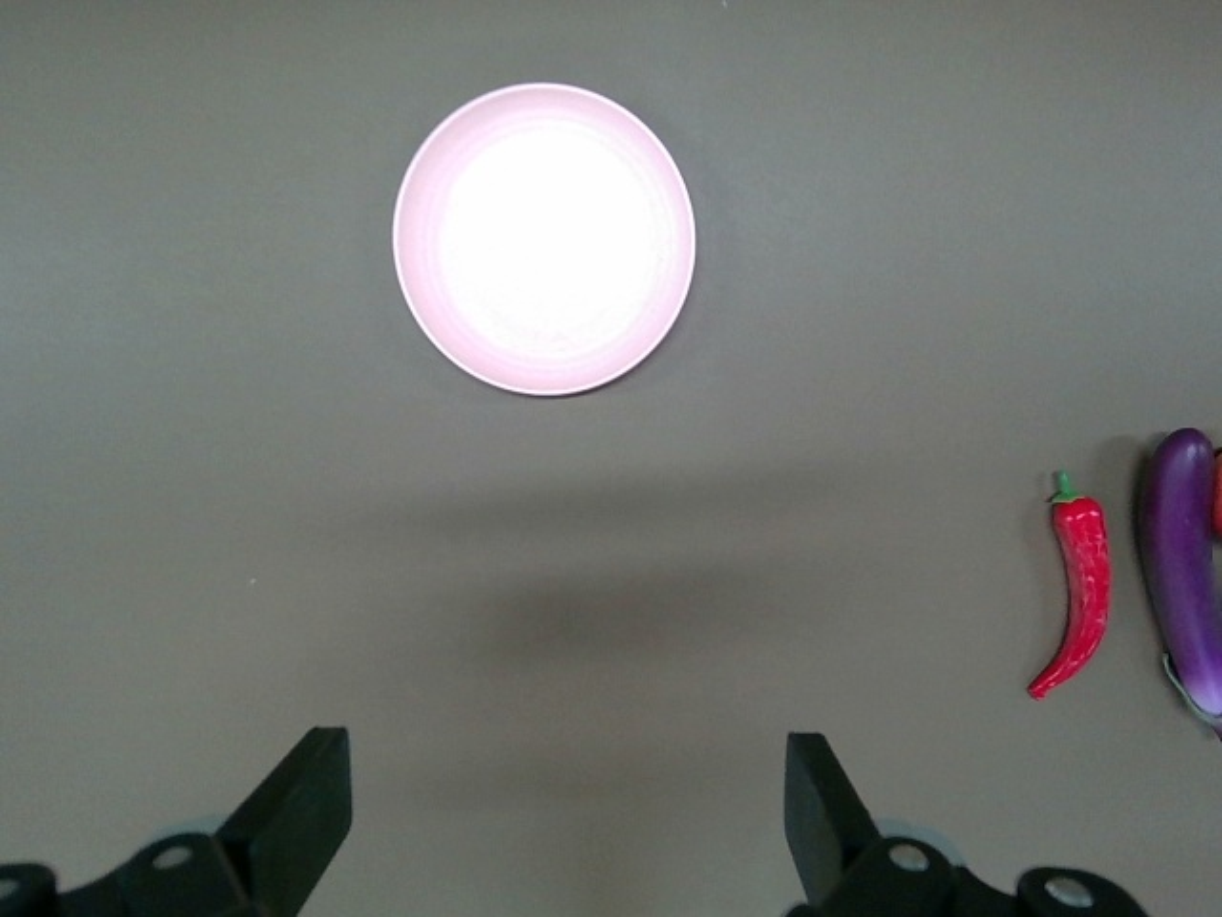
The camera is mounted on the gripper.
**Question:** Quick check: width of the pink plate near 545,228? Answer in a sentence.
**Answer:** The real width of the pink plate near 545,228 is roughly 196 millimeters.

